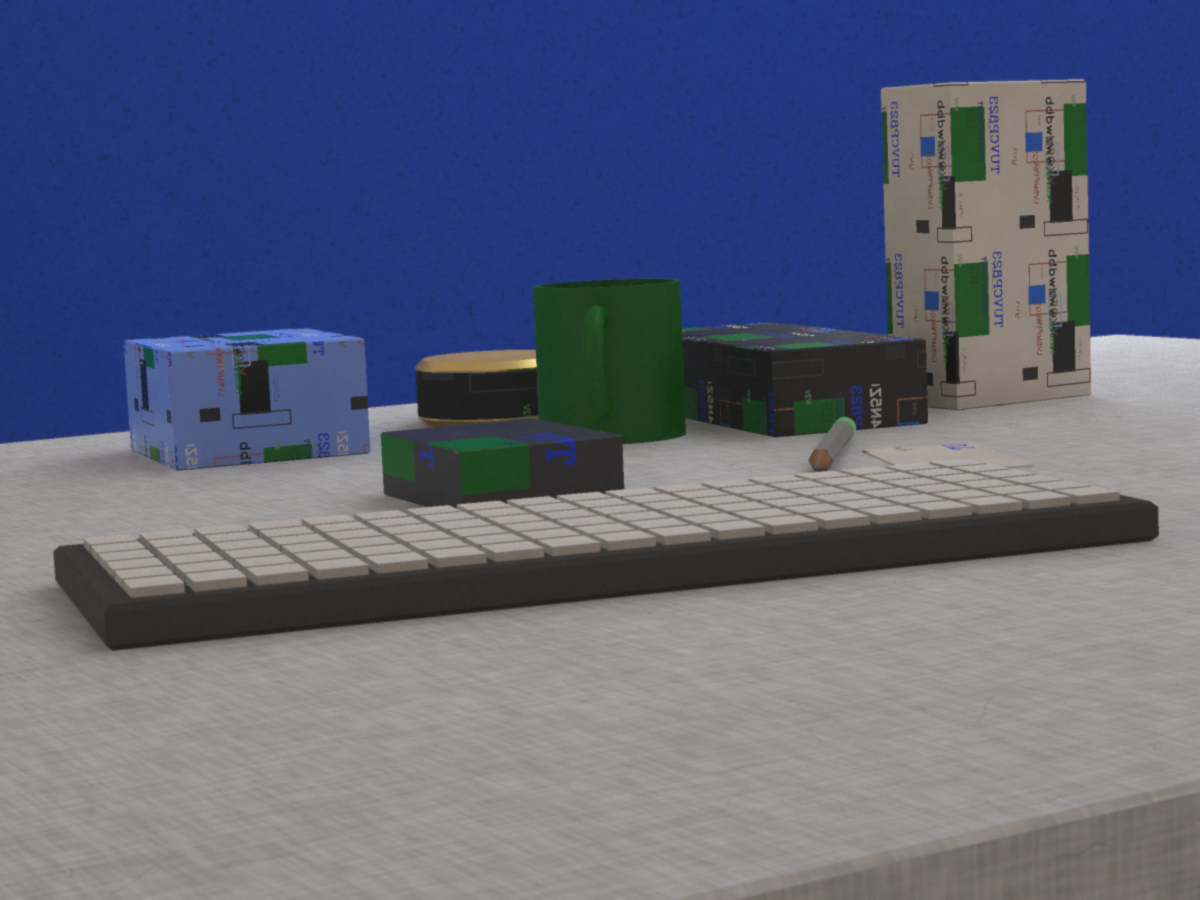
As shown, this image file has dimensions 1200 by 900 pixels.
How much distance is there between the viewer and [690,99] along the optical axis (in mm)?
4789

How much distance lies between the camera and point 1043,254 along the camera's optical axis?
1274 millimetres

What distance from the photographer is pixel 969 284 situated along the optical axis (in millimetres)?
1249

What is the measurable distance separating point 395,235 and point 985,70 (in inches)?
49.19

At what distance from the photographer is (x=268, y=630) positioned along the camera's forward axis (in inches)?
28.36

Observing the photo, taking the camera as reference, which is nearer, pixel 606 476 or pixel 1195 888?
pixel 1195 888

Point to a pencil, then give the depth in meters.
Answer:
(832, 444), 1.054 meters

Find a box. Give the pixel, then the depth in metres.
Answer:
[802,378], 1.169 metres

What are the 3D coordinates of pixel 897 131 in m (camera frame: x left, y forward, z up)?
(-0.158, 1.272, 0.170)

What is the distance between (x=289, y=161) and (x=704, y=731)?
4.209m

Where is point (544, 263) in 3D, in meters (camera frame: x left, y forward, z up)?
(0.111, 4.784, 0.374)

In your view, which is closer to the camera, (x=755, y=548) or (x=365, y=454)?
(x=755, y=548)

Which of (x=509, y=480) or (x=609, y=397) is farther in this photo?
(x=609, y=397)

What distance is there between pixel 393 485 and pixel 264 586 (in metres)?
0.286

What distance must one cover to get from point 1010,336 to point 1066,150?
0.346ft

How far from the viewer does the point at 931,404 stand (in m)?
1.270

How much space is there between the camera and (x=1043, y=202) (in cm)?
127.1

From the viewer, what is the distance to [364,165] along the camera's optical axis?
471.0 centimetres

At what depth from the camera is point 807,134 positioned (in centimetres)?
483.2
